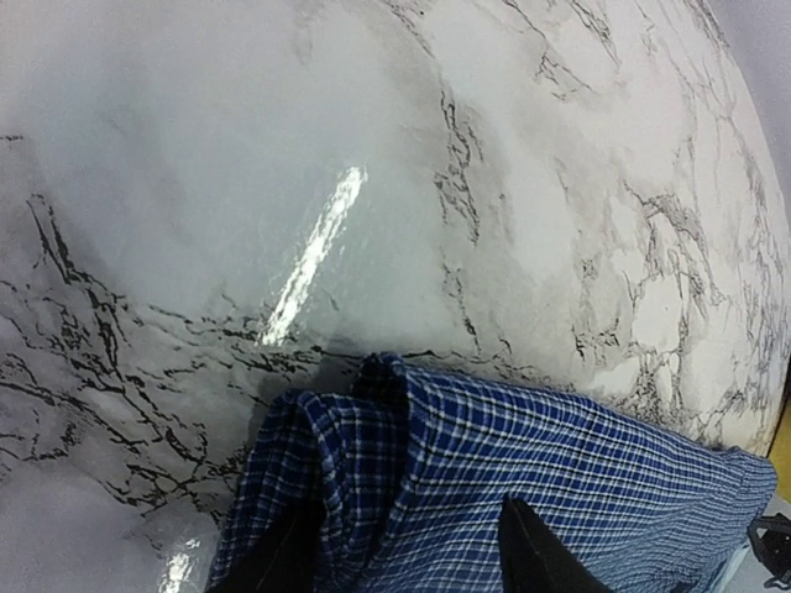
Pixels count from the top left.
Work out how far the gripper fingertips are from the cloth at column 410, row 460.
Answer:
approx 0.7 inches
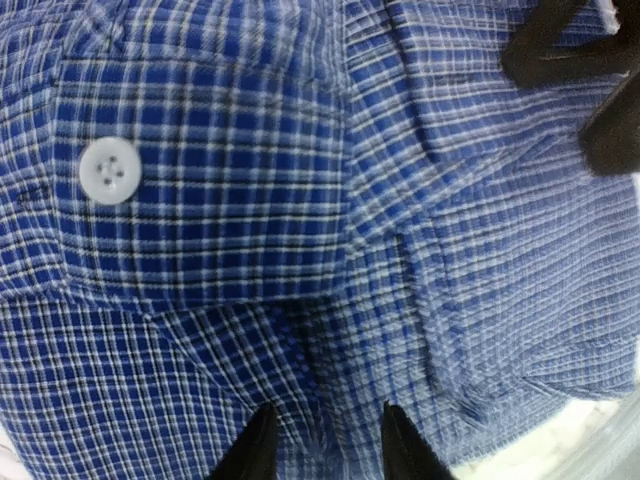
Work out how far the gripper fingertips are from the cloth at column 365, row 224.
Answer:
approx 2.4 inches
